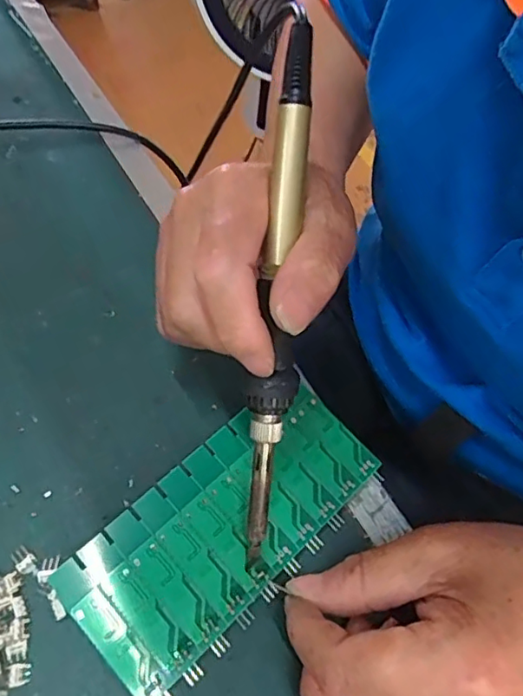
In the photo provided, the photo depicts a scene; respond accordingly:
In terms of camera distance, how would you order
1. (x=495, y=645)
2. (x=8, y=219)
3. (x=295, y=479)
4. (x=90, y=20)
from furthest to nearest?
1. (x=90, y=20)
2. (x=8, y=219)
3. (x=295, y=479)
4. (x=495, y=645)

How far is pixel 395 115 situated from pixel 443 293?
97mm

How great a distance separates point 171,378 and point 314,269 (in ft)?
0.394

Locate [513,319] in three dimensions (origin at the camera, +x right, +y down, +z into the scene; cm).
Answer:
(11.7, -1.3, 26.3)

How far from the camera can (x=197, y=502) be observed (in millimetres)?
249

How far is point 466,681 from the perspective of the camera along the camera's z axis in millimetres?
168

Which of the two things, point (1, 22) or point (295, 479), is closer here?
point (295, 479)

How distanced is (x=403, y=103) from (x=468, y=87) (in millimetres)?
44

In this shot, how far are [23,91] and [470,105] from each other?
307 millimetres

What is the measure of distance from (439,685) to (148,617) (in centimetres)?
11.3

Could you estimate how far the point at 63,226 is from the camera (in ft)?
1.127

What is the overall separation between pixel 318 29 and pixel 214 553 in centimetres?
34.6

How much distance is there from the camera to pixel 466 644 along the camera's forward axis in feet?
0.571

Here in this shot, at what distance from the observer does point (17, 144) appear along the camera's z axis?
0.367m

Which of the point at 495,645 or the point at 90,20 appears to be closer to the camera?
the point at 495,645

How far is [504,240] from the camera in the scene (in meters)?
0.252

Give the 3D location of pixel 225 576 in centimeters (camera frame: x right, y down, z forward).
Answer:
(-1.5, 9.6, 23.8)

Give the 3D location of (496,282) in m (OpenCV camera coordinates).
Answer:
(0.109, -0.031, 0.263)

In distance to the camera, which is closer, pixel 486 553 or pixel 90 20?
pixel 486 553

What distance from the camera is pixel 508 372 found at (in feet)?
0.954

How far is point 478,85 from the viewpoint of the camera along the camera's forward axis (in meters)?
0.243

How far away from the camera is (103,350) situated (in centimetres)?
29.8

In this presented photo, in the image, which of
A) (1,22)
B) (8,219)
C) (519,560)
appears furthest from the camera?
(1,22)
